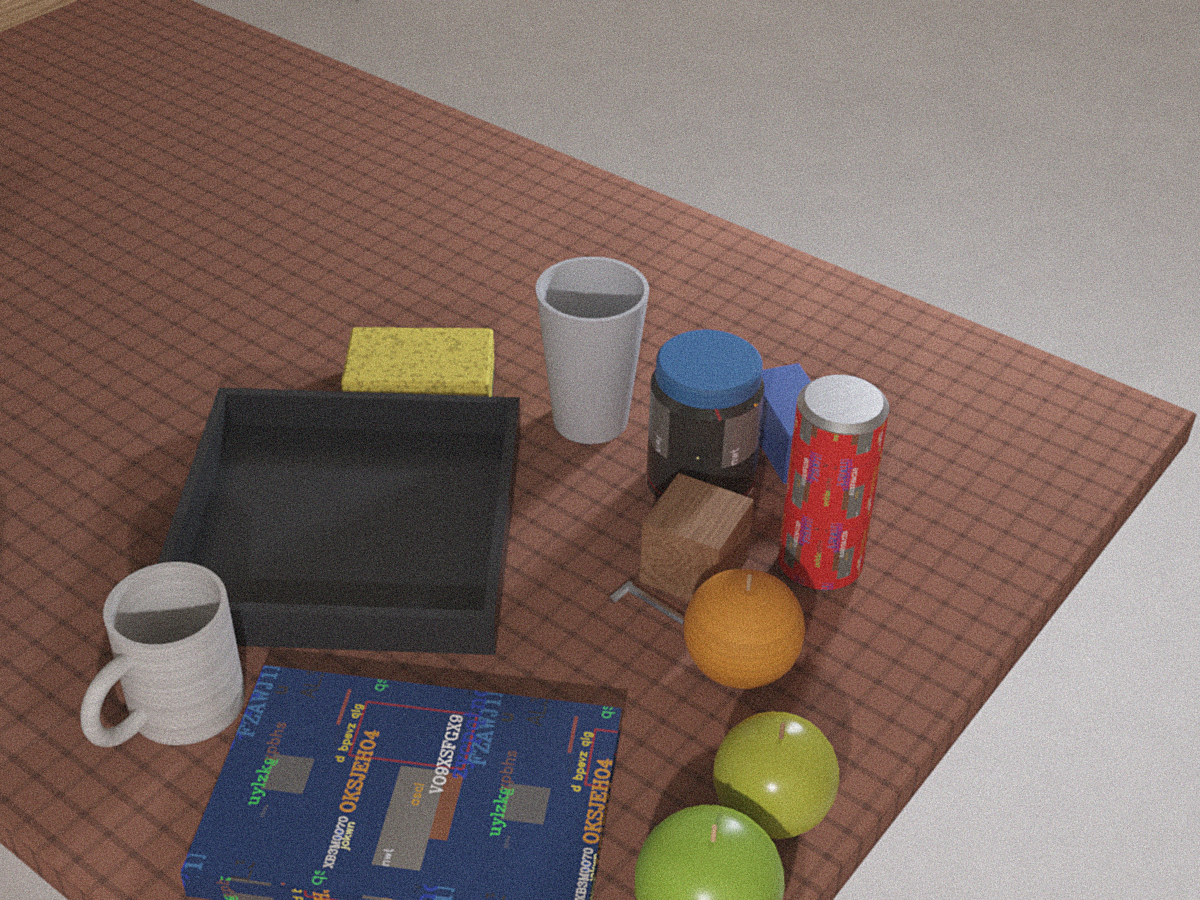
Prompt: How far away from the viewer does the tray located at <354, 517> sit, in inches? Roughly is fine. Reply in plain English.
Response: From the viewpoint of this photo, the tray located at <354, 517> is 40 inches away.

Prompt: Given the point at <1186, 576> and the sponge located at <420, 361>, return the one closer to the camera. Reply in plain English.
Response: From the camera's viewpoint, the closer of the point at <1186, 576> and the sponge located at <420, 361> is the sponge located at <420, 361>.

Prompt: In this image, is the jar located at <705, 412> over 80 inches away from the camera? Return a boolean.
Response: false

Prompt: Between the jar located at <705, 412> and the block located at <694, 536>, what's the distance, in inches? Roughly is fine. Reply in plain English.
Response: The distance from the jar located at <705, 412> to the block located at <694, 536> is 3 inches.

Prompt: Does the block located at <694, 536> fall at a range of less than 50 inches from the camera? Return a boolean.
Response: true

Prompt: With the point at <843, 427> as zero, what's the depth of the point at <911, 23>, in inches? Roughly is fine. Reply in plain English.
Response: The distance from the camera to the point at <911, 23> exceeds that to the point at <843, 427> by 86 inches.

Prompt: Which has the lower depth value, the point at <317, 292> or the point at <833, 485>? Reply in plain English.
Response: Of the point at <317, 292> and the point at <833, 485>, the shallower in depth is the point at <833, 485>.

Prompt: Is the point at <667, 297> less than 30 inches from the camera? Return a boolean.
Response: false

